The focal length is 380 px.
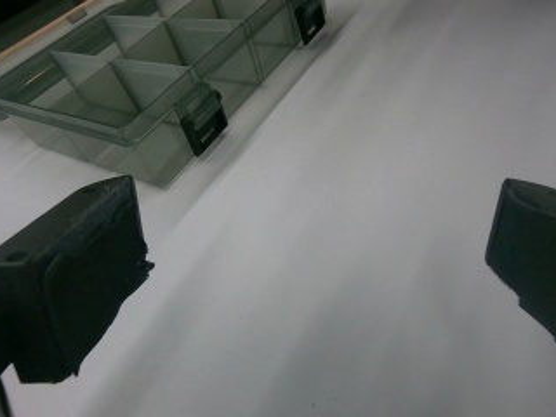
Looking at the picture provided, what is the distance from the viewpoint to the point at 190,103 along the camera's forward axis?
0.18 m

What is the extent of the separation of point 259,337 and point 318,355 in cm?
2.2

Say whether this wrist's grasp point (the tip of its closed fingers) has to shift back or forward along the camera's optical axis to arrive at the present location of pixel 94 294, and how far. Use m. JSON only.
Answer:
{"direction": "back", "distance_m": 0.037}

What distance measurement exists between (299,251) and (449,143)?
0.293 feet

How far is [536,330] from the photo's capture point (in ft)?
0.38

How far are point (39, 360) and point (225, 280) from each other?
3.55 inches

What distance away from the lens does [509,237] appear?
8.0 centimetres

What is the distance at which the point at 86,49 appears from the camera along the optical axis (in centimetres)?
26.4

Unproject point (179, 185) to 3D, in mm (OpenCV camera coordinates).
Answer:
(-51, -12, 198)

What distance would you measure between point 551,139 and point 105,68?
232 mm

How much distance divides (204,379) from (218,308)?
0.03 metres

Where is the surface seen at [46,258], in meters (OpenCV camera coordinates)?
(-0.039, 0.008, 0.065)

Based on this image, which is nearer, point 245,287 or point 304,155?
point 245,287

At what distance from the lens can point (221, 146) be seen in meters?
0.21

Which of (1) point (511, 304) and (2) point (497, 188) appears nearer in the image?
(1) point (511, 304)

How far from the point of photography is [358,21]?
271 mm

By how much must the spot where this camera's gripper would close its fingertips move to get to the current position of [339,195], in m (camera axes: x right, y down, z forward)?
(0.015, -0.008, 0.059)

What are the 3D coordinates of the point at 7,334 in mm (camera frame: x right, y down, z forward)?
(-45, 21, 63)

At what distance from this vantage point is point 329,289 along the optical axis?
0.14m

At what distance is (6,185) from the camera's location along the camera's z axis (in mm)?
236

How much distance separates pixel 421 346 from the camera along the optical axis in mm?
121

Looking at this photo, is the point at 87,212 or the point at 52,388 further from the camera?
the point at 52,388

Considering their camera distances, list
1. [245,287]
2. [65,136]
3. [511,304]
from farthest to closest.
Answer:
[65,136], [245,287], [511,304]

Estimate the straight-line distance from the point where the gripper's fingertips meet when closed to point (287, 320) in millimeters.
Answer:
48

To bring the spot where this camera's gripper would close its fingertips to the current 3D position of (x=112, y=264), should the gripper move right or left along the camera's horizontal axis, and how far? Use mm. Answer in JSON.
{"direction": "left", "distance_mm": 46}

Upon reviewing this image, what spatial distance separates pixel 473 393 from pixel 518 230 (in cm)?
6.0

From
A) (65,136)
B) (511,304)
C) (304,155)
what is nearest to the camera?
(511,304)
